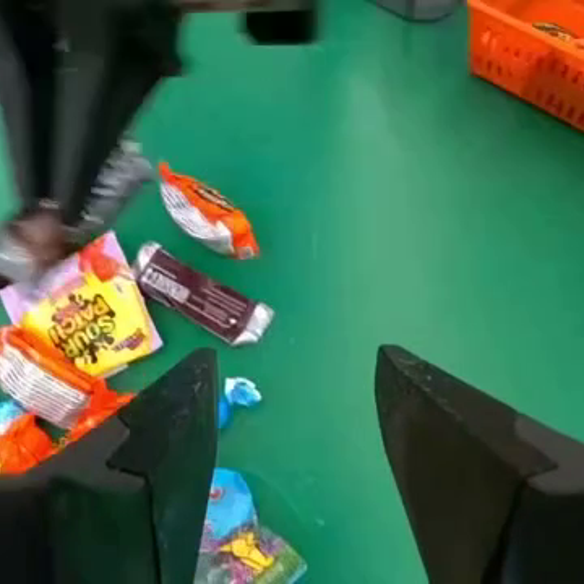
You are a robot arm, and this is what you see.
If you swept your eyes down from the top edge of the picture, which of the orange sweet or the yellow packet @ (86, 317) would you come to first?
A) the orange sweet
B) the yellow packet

A

Which way would you flick the yellow packet @ (86, 317), left or right from the camera's view, to shrink its gap to the brown bar?
A) left
B) right

B

If you traced a finger across the picture starting from its left side, would it hit the yellow packet @ (86, 317) after the orange sweet?
A) no
B) yes

A

Would the brown bar be in the half of this photo touching the neighbouring image if the neighbour went on the right?
A) yes
B) no

B

